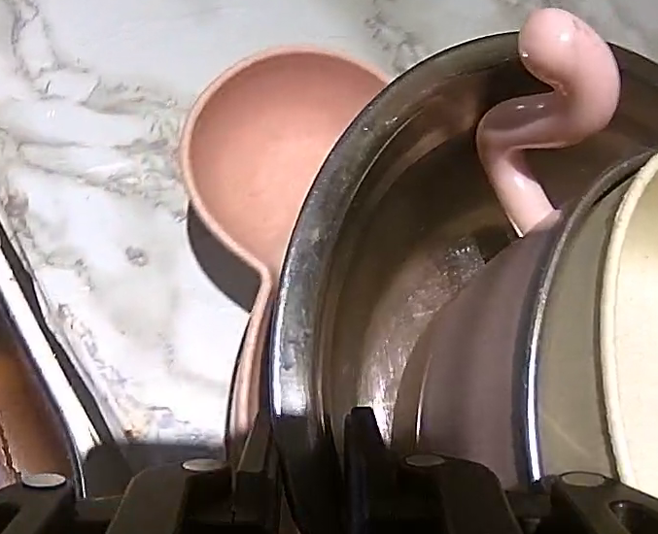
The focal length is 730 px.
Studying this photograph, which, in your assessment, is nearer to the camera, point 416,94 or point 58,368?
point 416,94

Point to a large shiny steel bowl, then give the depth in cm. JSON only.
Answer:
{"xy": [380, 227], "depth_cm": 16.2}

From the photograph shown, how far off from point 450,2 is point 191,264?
182 mm

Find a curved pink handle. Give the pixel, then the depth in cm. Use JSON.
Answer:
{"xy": [553, 114], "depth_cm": 15.6}

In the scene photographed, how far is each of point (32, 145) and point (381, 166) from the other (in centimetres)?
14.8

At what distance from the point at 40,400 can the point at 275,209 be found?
12.3 cm

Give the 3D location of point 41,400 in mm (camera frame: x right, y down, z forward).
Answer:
(-105, 49, 250)

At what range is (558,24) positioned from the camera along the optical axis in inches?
5.58

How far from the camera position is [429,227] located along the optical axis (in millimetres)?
170

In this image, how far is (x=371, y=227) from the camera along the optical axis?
0.526 ft

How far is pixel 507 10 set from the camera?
1.104 ft

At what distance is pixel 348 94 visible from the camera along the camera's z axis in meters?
0.217

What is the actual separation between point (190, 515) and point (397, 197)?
0.310ft

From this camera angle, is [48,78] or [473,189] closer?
[473,189]

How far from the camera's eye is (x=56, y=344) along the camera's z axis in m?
0.227

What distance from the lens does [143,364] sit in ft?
0.751

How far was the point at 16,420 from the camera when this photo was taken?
1.075ft

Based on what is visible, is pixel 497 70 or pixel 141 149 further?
pixel 141 149

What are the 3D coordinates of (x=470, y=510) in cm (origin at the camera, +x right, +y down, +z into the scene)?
(1.7, 3.0, 8.5)
